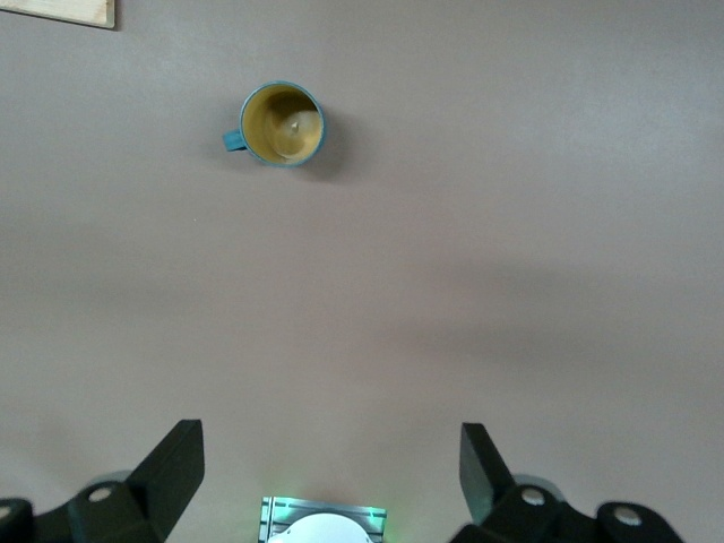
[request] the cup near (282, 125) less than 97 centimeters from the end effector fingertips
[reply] Yep
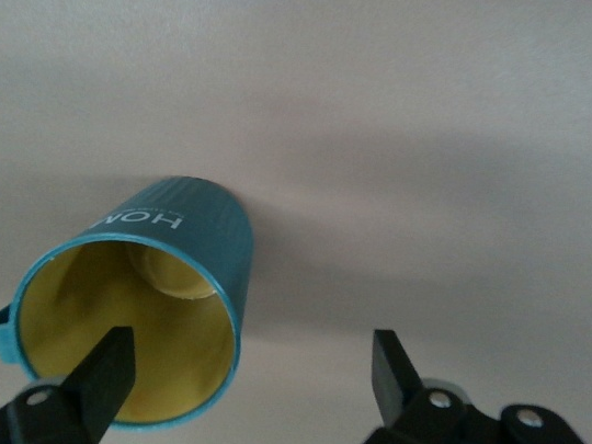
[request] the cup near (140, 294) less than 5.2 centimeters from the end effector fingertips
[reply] Nope
